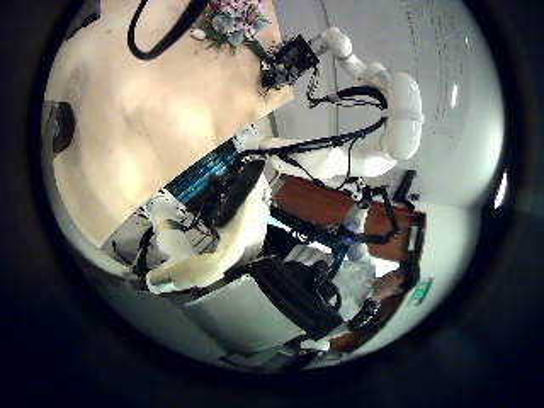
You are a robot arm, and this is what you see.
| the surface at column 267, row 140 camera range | 49.3 cm |
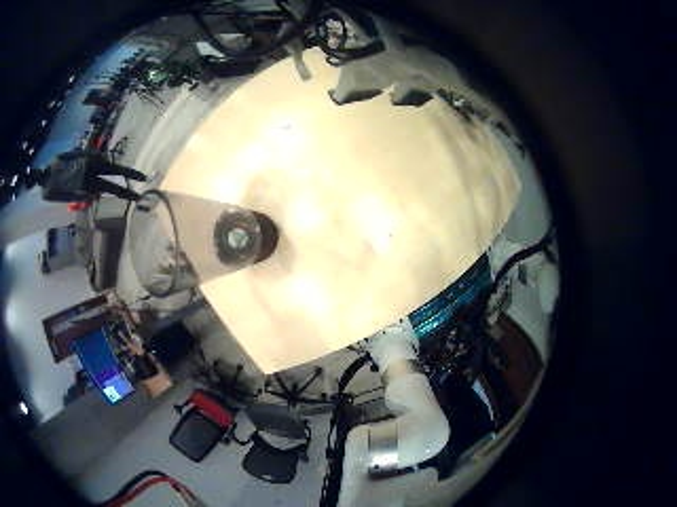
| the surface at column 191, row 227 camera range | 13.0 cm |
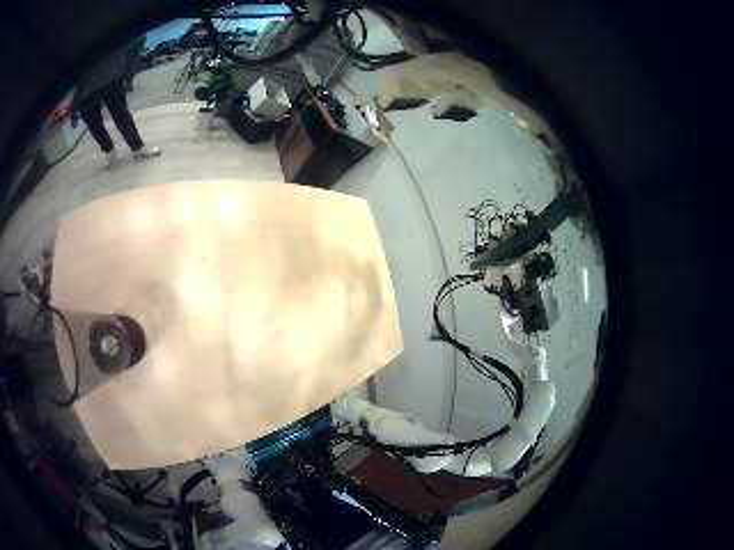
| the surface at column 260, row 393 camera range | 41.7 cm |
